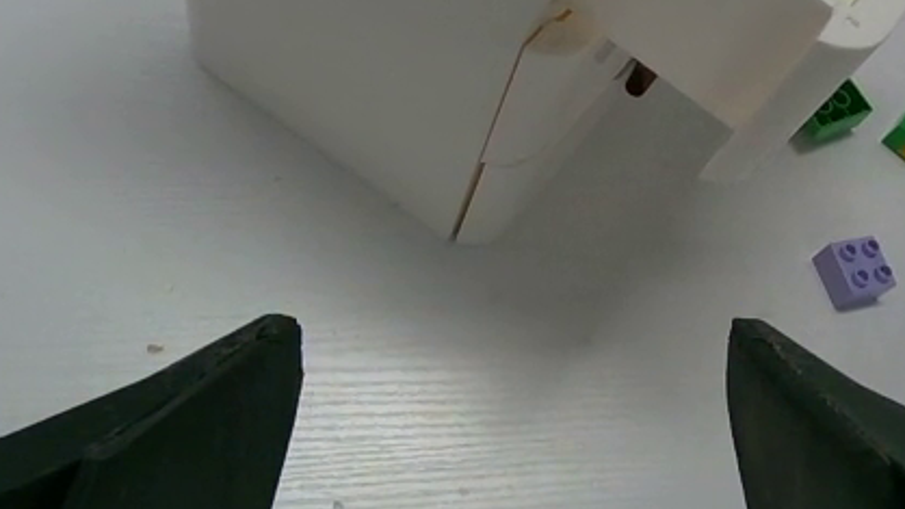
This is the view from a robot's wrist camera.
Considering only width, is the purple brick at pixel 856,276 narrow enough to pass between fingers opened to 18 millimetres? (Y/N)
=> N.
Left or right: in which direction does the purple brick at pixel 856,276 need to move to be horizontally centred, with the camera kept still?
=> Left.
